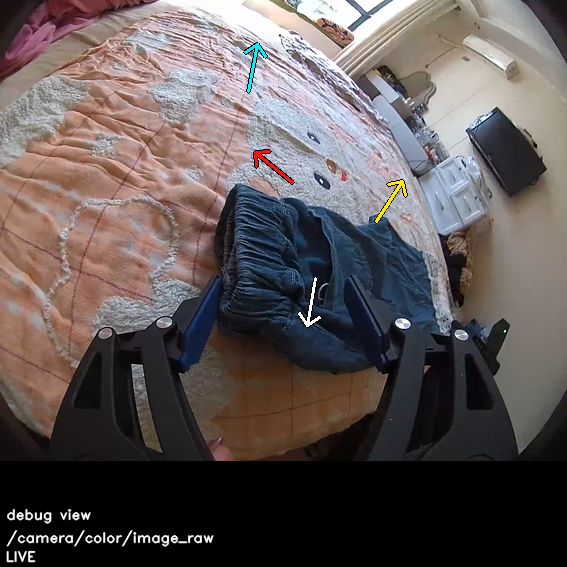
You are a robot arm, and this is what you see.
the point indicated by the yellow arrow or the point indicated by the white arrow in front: the point indicated by the white arrow
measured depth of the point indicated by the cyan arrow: 50 cm
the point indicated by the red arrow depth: 25 cm
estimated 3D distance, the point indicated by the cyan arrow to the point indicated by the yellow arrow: 68 cm
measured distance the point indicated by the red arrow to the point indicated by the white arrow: 20 cm
